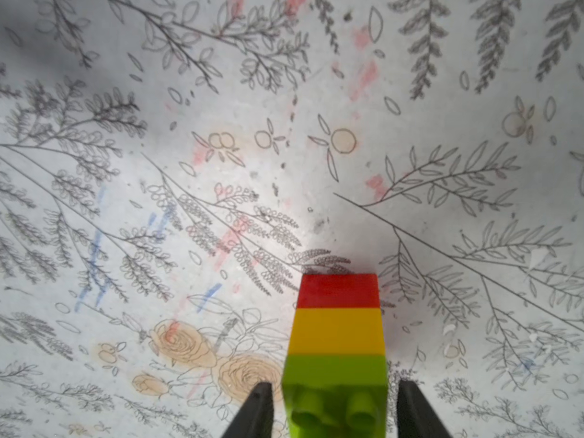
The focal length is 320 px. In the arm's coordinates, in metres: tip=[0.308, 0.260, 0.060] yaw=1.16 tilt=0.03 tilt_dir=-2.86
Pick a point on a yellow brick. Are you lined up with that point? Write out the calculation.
Yellow brick: at (331, 330)
Spot straight below the gripper: (336, 399)
Error right in the image ≈ -0.002 m
Error up in the image ≈ 0.007 m
Image right, in the arm's axes = (cos(yaw), sin(yaw)) = (cos(1.16), sin(1.16)) = (0.399, 0.917)
Image up, in the arm's axes = (-sin(yaw), cos(yaw)) = (-0.917, 0.399)
Move = error right × image right + error up × image up = -0.002 × (0.399, 0.917) + 0.007 × (-0.917, 0.399) = (-0.007, 0.001) m
Goal = tip + move = (0.308, 0.260) + (-0.007, 0.001) = (0.301, 0.261) m
Length of the move = √((-0.007)² + 0.001²) = 0.007 m
Lined up (within 0.02 m)? 0.007 < 0.02, so yes
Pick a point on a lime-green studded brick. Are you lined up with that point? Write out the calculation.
Lime-green studded brick: at (334, 388)
Spot straight below the gripper: (336, 399)
Error right in the image ≈ -0.001 m
Error up in the image ≈ 0.005 m
Image right, in the arm's axes = (cos(yaw), sin(yaw)) = (cos(1.16), sin(1.16)) = (0.399, 0.917)
Image up, in the arm's axes = (-sin(yaw), cos(yaw)) = (-0.917, 0.399)
Move = error right × image right + error up × image up = -0.001 × (0.399, 0.917) + 0.005 × (-0.917, 0.399) = (-0.005, 0.001) m
Goal = tip + move = (0.308, 0.260) + (-0.005, 0.001) = (0.303, 0.261) m
Length of the move = √((-0.005)² + 0.001²) = 0.005 m
Lined up (within 0.02 m)? 0.005 < 0.02, so yes
